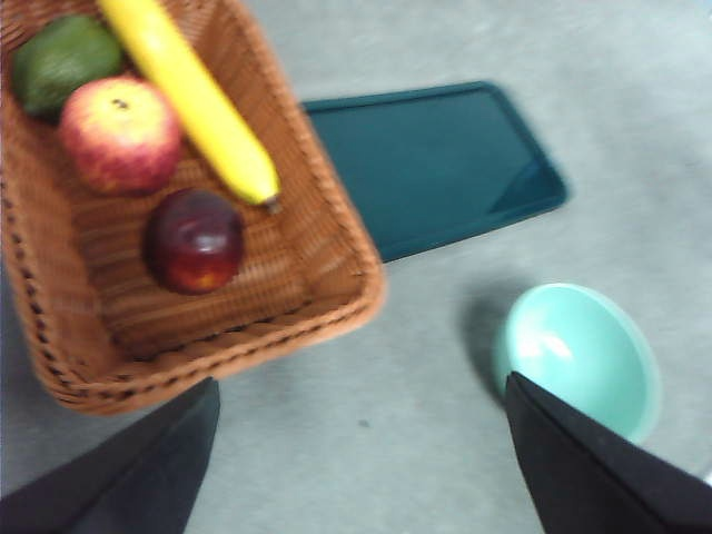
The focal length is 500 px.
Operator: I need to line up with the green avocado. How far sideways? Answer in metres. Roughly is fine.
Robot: left 0.19
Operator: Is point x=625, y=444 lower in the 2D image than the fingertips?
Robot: yes
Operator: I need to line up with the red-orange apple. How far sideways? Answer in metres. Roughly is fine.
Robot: left 0.14
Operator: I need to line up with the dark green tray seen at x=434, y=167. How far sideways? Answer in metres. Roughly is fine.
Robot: right 0.06
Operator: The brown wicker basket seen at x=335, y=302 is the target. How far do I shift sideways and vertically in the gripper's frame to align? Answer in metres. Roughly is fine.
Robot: left 0.02 and down 0.07
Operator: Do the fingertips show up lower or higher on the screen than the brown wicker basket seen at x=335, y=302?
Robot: lower
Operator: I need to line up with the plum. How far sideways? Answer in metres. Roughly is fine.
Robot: left 0.10
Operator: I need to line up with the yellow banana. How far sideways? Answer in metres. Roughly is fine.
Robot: left 0.12
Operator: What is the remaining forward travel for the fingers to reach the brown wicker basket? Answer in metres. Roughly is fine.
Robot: 0.20
